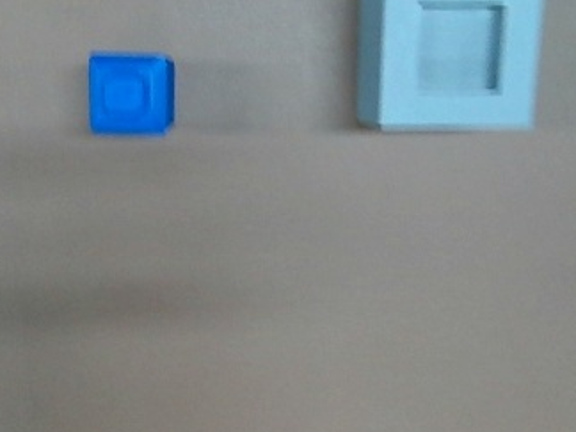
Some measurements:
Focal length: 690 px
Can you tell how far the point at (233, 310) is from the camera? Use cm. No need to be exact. 49
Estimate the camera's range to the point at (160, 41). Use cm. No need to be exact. 46
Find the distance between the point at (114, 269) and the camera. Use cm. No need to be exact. 48
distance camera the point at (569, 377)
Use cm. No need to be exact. 52
